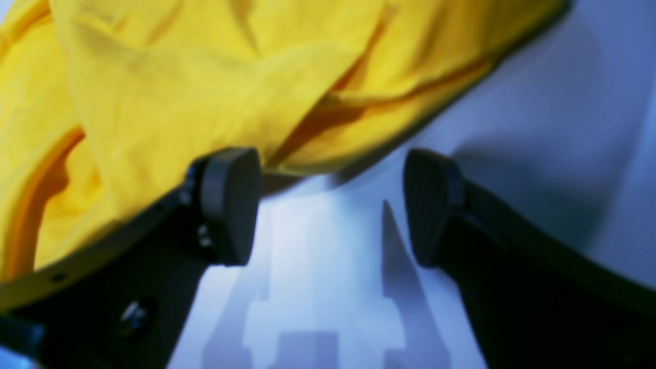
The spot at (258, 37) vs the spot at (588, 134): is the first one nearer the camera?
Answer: No
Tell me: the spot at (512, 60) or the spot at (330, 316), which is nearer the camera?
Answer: The spot at (512, 60)
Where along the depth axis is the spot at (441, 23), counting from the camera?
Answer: 12.9 centimetres
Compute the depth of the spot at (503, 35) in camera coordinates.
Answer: 13.3 centimetres
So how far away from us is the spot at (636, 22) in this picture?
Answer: 12.7 centimetres
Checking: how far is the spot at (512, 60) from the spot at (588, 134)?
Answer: 5.0 centimetres
